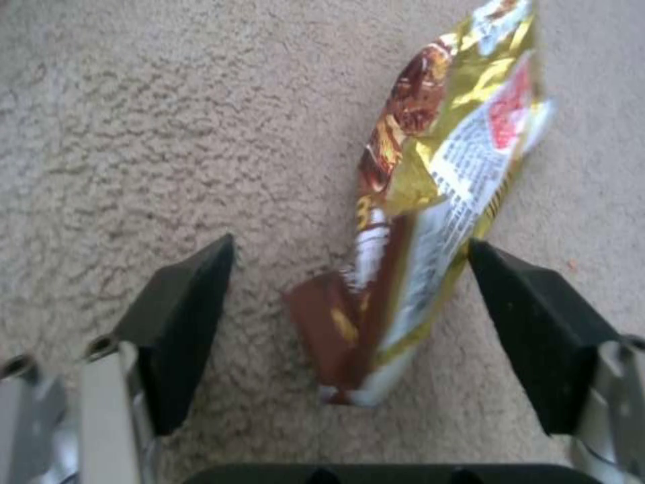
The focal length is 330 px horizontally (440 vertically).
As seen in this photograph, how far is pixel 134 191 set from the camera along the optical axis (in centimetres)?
11.8

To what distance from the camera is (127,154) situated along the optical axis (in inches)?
4.77

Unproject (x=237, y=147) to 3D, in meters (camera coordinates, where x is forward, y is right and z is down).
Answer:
(0.137, -0.036, -0.030)

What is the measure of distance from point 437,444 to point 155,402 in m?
0.10

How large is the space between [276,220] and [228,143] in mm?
31

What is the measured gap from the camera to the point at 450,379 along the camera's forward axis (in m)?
0.14

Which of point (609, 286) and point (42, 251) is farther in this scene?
point (609, 286)

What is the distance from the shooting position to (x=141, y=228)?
0.12m

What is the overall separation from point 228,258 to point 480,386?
111 mm

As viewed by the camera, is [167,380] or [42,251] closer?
[167,380]

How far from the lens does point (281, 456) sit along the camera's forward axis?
10.5 cm

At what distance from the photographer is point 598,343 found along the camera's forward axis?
7.8 cm

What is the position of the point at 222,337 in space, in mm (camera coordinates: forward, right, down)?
(112, -35, 24)

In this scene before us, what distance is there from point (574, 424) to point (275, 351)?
3.45 inches

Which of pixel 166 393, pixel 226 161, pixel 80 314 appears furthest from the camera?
pixel 226 161

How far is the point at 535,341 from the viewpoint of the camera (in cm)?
9.4

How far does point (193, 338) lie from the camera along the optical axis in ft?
0.31

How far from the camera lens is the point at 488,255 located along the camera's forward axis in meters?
0.12

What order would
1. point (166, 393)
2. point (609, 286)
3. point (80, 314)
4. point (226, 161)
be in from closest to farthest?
point (166, 393) → point (80, 314) → point (226, 161) → point (609, 286)

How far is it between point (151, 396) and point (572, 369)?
102 millimetres

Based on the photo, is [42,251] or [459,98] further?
[459,98]

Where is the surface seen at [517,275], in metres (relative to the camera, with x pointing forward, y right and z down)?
(0.102, 0.060, 0.008)

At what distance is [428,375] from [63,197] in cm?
14.2
